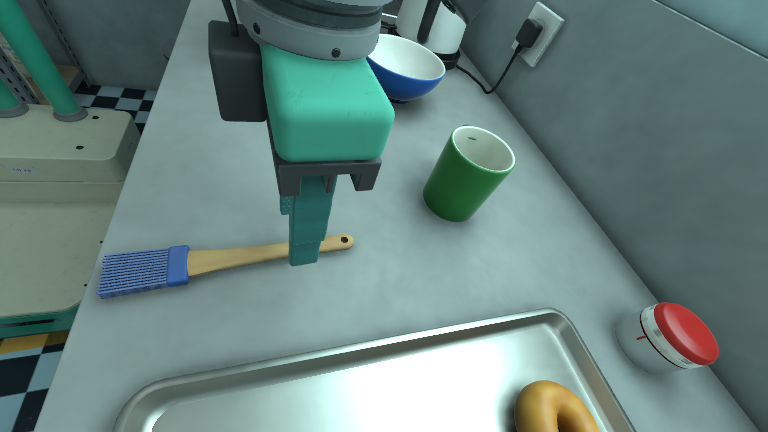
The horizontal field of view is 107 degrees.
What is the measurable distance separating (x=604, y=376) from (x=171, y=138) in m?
0.544

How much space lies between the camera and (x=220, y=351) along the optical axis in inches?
8.88

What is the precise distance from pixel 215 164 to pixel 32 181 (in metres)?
0.996

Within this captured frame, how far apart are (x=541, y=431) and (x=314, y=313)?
0.665ft

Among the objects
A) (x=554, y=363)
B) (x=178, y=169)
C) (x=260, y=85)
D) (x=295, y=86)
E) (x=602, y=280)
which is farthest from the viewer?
(x=602, y=280)

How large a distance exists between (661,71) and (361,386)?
0.525 meters

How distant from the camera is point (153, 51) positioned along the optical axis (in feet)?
4.959

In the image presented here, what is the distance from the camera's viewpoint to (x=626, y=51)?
41.7cm

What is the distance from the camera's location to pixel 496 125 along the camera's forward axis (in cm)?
57.0

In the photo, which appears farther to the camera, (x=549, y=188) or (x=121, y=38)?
(x=121, y=38)

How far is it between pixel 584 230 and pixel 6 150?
54.80 inches

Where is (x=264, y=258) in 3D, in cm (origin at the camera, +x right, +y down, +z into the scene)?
(-11.2, 4.0, 27.2)

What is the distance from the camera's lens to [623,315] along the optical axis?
0.358 metres

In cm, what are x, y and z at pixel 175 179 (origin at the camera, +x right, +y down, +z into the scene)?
(-22.1, -3.9, 30.7)

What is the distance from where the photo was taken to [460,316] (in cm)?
29.8

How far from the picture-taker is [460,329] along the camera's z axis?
0.270 m

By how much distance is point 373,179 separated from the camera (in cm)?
14.4

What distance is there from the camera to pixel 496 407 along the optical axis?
9.95 inches

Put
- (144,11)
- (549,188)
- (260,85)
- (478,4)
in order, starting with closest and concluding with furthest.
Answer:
1. (260,85)
2. (478,4)
3. (549,188)
4. (144,11)

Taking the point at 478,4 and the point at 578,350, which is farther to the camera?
the point at 578,350

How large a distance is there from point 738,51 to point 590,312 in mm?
329

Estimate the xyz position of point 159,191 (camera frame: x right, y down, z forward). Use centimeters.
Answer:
(-22.8, -2.5, 29.4)

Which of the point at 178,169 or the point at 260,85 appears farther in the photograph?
the point at 178,169
